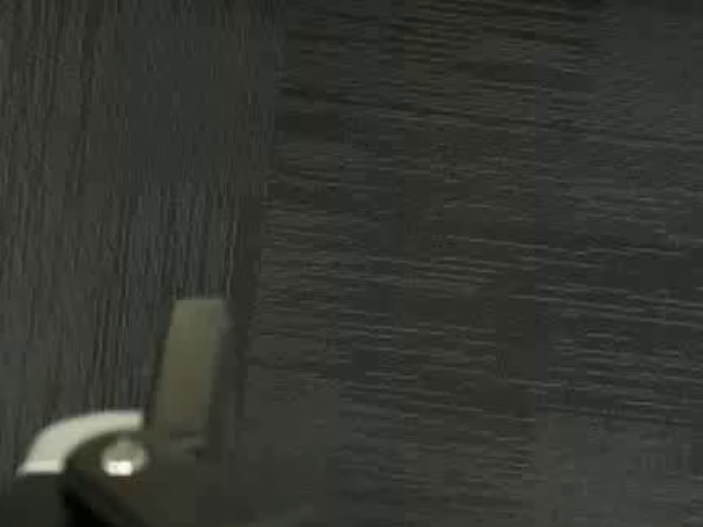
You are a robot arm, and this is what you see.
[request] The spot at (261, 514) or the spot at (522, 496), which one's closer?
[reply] The spot at (261, 514) is nearer.
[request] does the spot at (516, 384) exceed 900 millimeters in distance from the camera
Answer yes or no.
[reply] yes
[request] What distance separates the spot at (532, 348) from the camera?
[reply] Somewhere near 1194 millimeters.
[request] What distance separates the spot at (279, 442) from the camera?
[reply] It's roughly 1201 millimeters from the lens.
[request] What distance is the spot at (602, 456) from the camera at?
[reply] 1213 millimeters from the camera.
